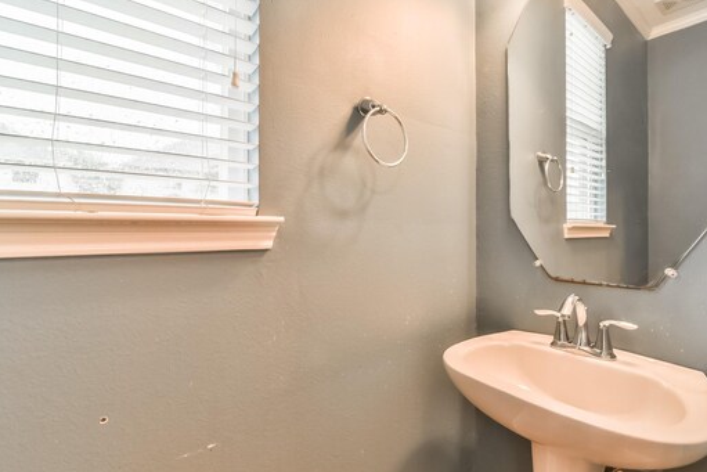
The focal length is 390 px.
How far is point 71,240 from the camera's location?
64 centimetres

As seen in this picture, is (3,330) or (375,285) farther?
(375,285)

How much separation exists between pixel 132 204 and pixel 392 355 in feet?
2.34

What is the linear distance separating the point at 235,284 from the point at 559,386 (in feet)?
2.75

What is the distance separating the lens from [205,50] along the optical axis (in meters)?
0.77

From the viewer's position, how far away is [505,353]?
3.44 feet

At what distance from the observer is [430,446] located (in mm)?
1156

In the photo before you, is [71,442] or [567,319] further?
[567,319]

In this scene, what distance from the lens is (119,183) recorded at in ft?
2.34

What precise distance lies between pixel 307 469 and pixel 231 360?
13.3 inches

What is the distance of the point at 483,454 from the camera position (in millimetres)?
1239

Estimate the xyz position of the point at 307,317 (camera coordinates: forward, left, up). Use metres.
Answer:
(0.90, 0.10, -0.19)

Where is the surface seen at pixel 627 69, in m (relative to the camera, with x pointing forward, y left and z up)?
(0.94, -0.71, 0.43)

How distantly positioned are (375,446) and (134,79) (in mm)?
995

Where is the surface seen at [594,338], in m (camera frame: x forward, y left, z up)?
(1.00, -0.64, -0.27)

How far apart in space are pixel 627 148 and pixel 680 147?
0.11m

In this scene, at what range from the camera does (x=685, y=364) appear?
0.85 metres

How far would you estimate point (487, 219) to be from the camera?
1230mm

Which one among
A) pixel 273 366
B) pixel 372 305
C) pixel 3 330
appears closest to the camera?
pixel 3 330

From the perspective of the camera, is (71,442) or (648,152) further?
(648,152)

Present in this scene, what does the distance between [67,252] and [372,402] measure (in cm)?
75

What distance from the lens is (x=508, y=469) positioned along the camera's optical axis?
117cm

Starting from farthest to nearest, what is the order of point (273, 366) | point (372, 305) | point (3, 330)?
point (372, 305)
point (273, 366)
point (3, 330)
